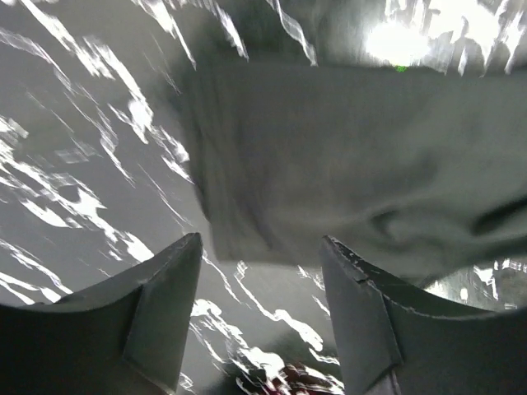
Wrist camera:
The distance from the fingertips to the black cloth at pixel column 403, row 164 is 10.4 cm.
